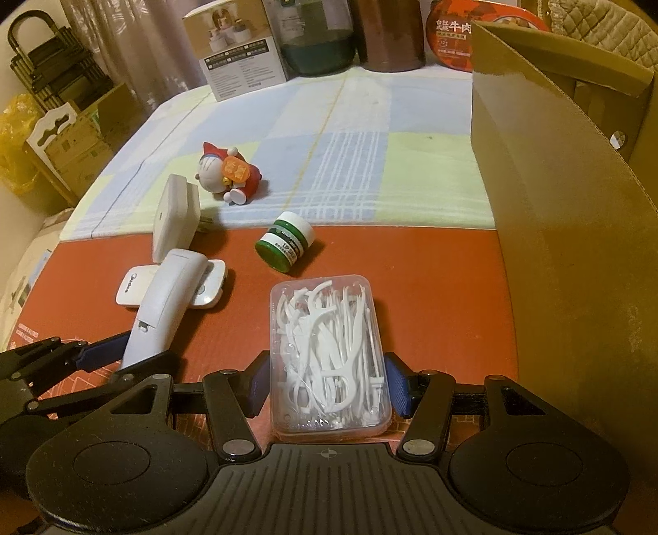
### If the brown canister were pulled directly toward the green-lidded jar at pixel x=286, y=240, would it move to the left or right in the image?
left

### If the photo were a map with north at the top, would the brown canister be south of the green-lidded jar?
no

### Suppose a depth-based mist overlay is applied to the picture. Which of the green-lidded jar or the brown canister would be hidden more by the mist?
the brown canister

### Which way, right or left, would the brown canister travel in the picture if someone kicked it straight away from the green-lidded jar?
right

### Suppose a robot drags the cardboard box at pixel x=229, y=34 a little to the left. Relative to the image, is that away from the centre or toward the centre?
away from the centre

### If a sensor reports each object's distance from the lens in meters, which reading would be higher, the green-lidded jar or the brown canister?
the brown canister

